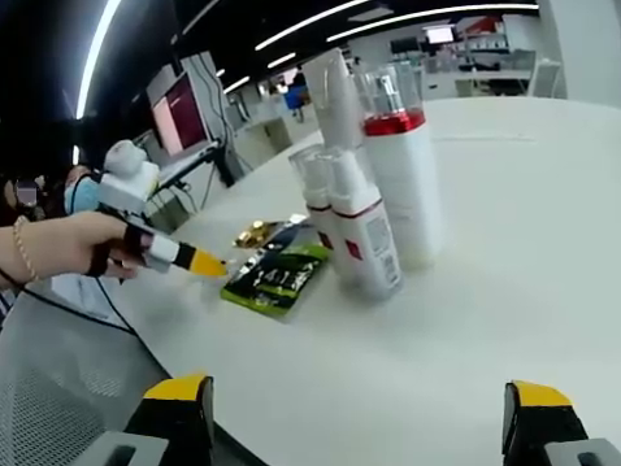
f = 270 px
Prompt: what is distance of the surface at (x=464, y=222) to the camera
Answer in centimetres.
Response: Approx. 25.3 centimetres

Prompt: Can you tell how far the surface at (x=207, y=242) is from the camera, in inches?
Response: Approx. 18.9 inches

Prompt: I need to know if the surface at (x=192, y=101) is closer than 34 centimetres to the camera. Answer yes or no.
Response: No

